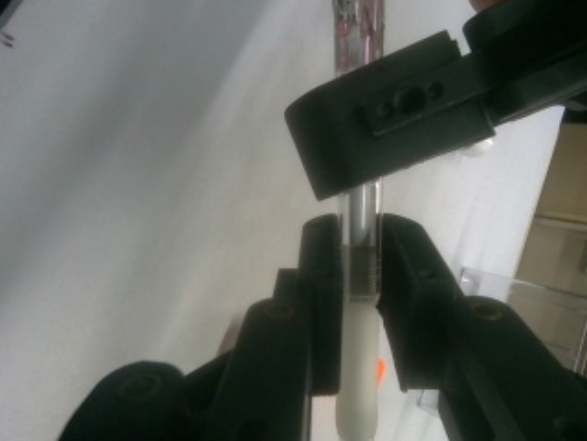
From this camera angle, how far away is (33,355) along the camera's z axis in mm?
121

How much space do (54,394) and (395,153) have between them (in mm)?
125

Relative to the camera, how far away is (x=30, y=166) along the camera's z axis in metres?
0.112

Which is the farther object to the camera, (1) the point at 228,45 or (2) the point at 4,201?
(1) the point at 228,45

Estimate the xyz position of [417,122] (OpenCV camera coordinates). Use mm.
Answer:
(22, -17, 69)

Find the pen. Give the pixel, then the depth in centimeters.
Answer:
(362, 208), 8.4 centimeters

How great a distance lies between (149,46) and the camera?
127mm

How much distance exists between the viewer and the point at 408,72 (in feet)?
0.223

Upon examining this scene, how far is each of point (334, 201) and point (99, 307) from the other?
117mm

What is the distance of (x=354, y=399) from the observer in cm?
9.1

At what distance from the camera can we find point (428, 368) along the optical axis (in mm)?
68

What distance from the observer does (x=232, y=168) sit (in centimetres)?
15.7

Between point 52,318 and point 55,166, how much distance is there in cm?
4.5

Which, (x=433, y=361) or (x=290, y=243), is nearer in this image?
(x=433, y=361)

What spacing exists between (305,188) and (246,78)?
5.7 centimetres

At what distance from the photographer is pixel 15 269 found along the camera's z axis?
114 mm

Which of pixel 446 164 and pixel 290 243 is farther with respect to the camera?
pixel 446 164

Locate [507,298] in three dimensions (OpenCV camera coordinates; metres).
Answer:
(0.173, 0.063, 0.308)
